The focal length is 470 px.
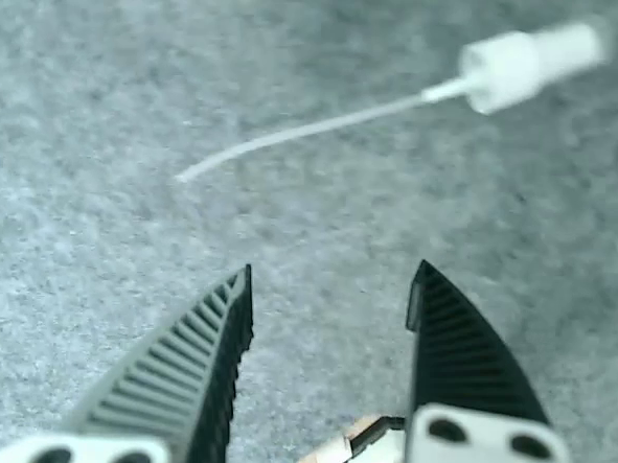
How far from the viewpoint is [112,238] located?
0.682 feet

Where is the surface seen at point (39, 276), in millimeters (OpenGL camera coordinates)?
(-121, -20, -210)

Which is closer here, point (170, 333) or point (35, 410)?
point (170, 333)

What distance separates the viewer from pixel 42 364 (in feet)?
0.770

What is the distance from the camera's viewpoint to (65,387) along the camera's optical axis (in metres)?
0.243

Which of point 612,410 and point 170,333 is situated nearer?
point 170,333

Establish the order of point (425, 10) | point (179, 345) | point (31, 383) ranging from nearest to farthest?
point (179, 345)
point (425, 10)
point (31, 383)

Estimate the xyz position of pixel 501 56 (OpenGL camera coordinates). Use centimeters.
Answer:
(6.8, 6.1, -16.7)

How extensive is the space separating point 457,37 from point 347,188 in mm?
72

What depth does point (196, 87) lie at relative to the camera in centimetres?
18.2

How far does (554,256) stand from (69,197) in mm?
213

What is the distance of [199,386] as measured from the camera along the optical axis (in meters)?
0.090

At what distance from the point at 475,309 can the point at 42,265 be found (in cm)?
18.6

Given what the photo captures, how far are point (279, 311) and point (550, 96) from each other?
14.7cm

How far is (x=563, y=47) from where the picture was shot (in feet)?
0.565

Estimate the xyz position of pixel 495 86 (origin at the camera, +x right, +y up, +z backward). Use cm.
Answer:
(6.6, 5.2, -17.0)

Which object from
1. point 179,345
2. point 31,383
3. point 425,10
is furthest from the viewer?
point 31,383

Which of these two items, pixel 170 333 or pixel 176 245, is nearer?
pixel 170 333

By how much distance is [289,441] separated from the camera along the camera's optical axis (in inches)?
10.51

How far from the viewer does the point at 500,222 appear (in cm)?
20.4

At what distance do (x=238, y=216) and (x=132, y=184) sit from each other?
47mm

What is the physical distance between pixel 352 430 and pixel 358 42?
0.651ft

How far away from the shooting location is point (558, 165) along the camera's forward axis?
0.193 m
